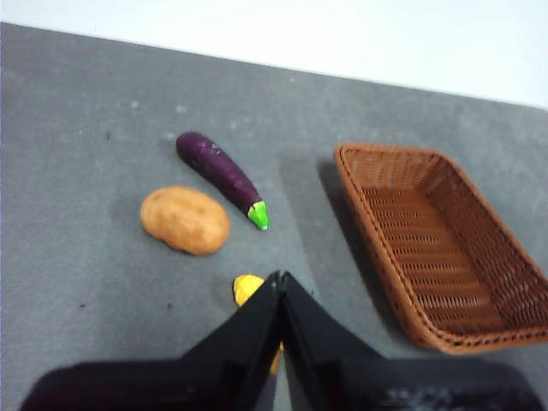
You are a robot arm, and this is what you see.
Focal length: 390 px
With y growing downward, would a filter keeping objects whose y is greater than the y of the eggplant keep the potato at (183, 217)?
yes
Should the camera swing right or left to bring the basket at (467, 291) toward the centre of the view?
right
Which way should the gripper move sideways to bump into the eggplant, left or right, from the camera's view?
left
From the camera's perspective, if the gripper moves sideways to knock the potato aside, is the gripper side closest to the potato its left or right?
left
